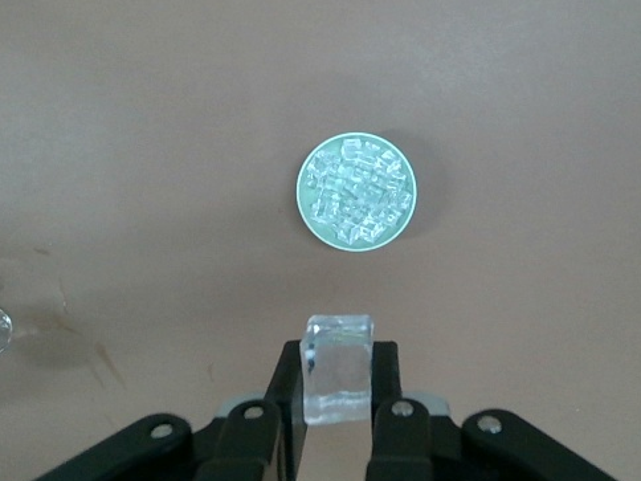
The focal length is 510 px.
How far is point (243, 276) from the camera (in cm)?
64.0
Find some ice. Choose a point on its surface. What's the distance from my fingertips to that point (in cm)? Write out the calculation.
Where the fingertips would meet: pixel (340, 369), depth ≈ 16.4 cm
Ice: pixel (337, 345), depth ≈ 15.1 cm
Forward = object depth − fingertip depth = 15.1 − 16.4 = -1.3 cm
Right of the fingertips ≈ 0.0 cm
Down from the fingertips ≈ -1.2 cm
Distance = √(forward² + right² + down²) = √((-1.3)² + 0.0² + (-1.2)²) = 1.8 cm
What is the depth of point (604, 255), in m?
0.63
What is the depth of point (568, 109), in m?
0.61
